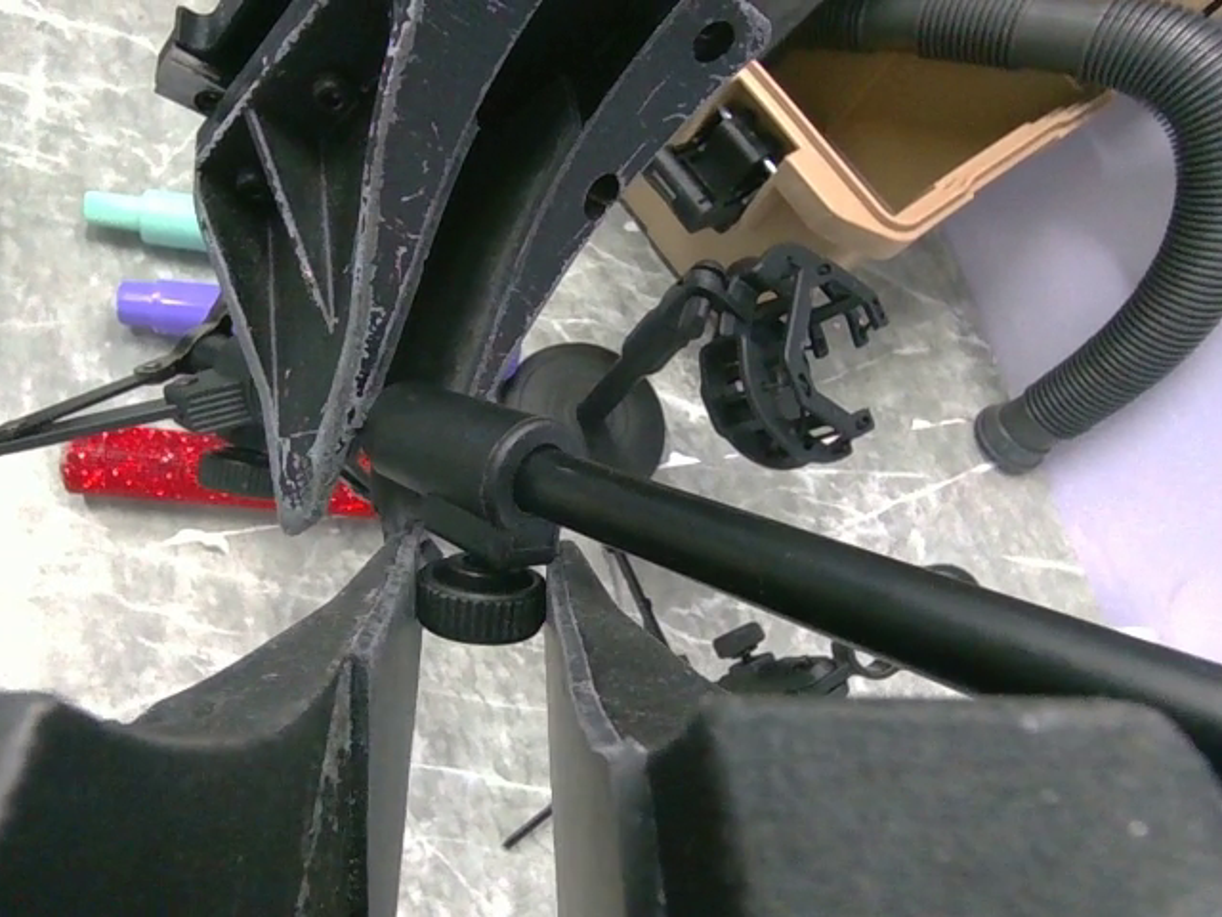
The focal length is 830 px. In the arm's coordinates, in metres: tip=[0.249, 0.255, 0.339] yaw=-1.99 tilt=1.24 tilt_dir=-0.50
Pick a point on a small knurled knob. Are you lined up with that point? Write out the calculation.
Small knurled knob: at (480, 598)
Going straight down, the gripper lands at: (483, 558)
Gap right in the picture ≈ -0.003 m
Gap up in the picture ≈ -0.011 m
Picture right, in the arm's axes = (cos(yaw), sin(yaw)) = (cos(-1.99), sin(-1.99)) = (-0.407, -0.913)
Picture up, in the arm's axes = (-sin(yaw), cos(yaw)) = (0.913, -0.407)
Move = gap right × picture right + gap up × picture up = -0.003 × (-0.407, -0.913) + (-0.011) × (0.913, -0.407) = (-0.009, 0.007) m
New position = tip + move = (0.249, 0.255) + (-0.009, 0.007) = (0.240, 0.262) m
Length of the move = √((-0.009)² + 0.007²) = 0.011 m
Lined up (within 0.02 m)? 0.011 < 0.02, so yes
